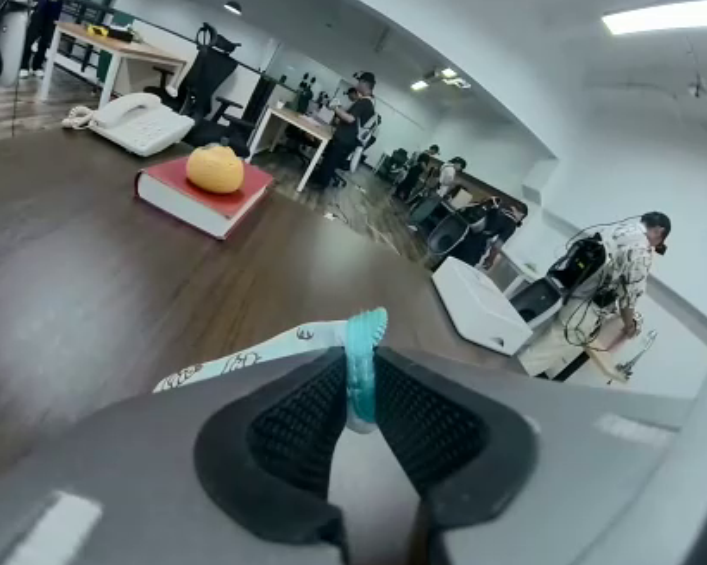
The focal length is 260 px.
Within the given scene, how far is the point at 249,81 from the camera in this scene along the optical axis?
1930 millimetres

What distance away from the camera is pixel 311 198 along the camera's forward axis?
2.913 metres

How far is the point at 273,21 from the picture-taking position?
328.0 centimetres

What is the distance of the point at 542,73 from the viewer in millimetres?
1932

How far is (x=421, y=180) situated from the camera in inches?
184.49

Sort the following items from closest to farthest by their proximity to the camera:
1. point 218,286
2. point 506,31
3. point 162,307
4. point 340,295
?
point 162,307 < point 218,286 < point 340,295 < point 506,31

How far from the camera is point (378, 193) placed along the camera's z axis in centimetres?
502.1

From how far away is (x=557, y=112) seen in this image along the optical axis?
2192 mm

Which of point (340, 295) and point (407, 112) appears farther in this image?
point (407, 112)

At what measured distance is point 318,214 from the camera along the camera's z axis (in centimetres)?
69.4

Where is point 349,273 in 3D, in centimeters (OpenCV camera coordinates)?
(-0.9, -1.9, 53.7)

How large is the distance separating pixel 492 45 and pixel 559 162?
1.707m

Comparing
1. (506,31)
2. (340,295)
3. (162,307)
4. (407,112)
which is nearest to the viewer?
(162,307)

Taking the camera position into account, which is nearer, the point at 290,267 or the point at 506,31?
the point at 290,267

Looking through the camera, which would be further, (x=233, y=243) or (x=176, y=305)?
(x=233, y=243)

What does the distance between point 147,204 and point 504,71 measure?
3.332 meters

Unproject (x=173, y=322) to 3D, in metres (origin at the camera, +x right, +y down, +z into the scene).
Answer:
(-0.191, 0.050, 0.253)

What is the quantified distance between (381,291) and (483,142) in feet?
15.904

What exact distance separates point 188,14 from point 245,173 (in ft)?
20.666

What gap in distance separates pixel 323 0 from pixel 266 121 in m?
3.550

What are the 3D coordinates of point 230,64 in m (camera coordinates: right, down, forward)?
(-1.168, -1.923, 1.707)

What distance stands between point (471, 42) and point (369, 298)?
303.5cm

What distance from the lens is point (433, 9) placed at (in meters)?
1.618
